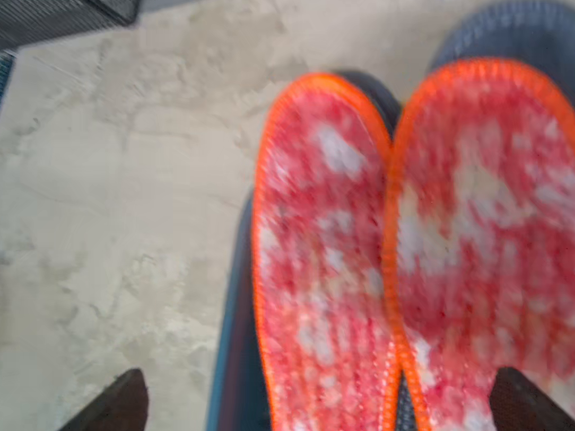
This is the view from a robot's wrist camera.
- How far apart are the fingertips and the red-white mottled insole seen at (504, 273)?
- Approximately 7.3 cm.
